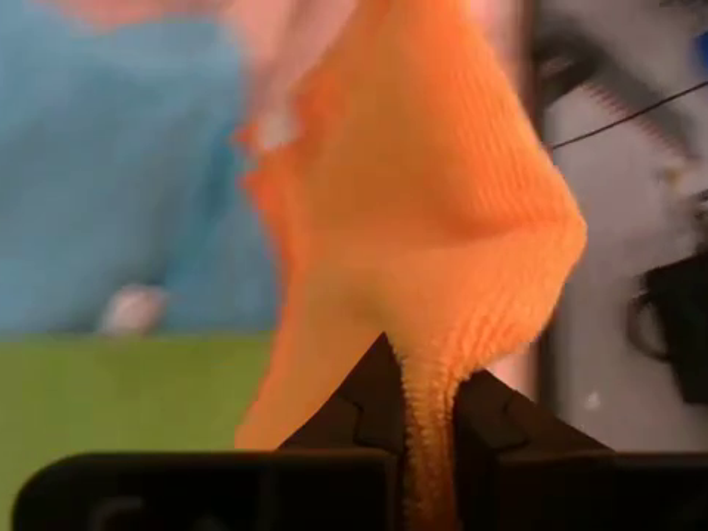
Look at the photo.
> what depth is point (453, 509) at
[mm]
75 mm
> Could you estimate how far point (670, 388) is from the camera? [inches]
73.5 in
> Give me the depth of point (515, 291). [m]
0.100 m
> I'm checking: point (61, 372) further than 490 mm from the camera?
nope
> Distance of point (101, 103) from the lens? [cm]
22.2 cm
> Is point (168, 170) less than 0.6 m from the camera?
yep
